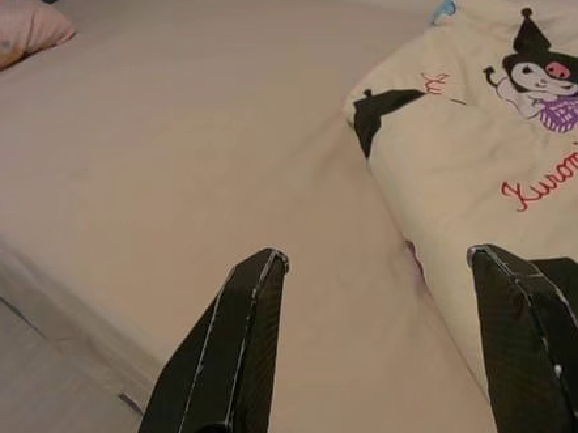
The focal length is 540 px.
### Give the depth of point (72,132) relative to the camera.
0.984 m.

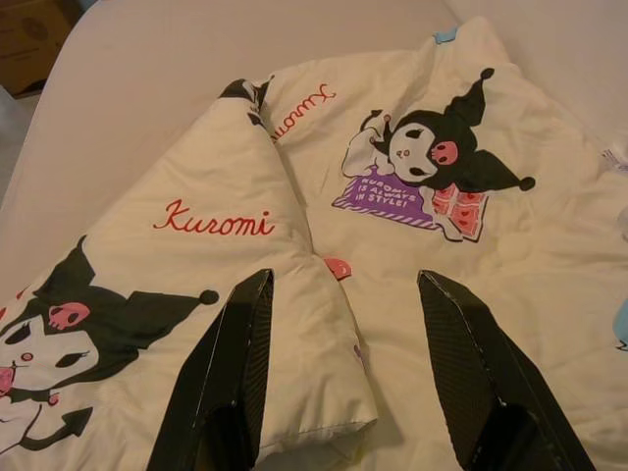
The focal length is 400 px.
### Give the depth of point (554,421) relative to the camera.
0.066 m.

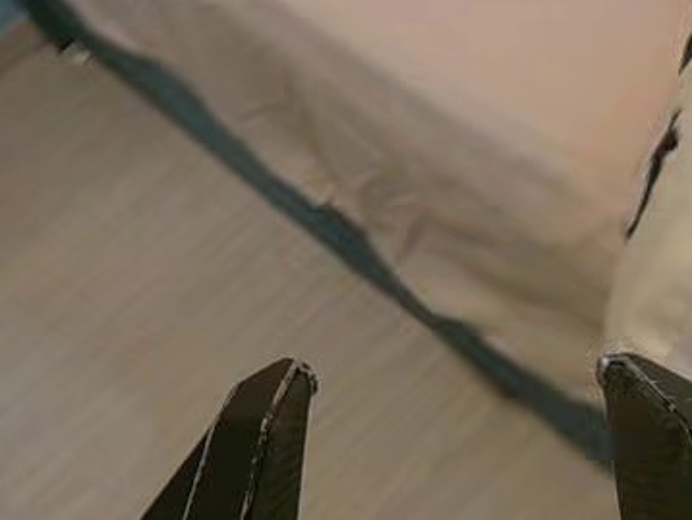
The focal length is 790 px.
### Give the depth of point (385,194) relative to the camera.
0.651 m.

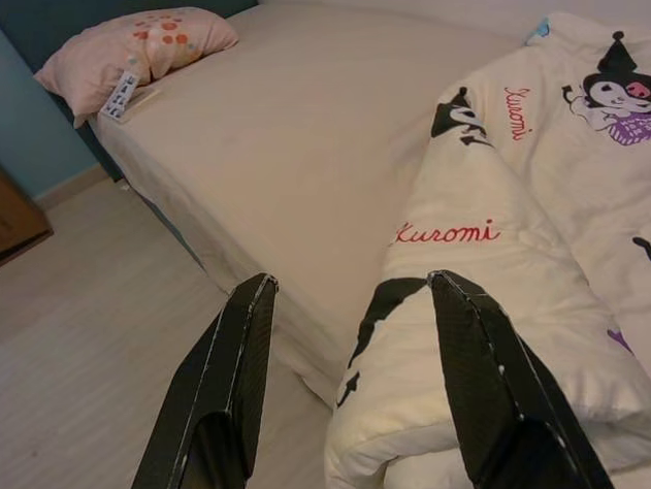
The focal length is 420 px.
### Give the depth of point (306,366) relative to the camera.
0.706 m.

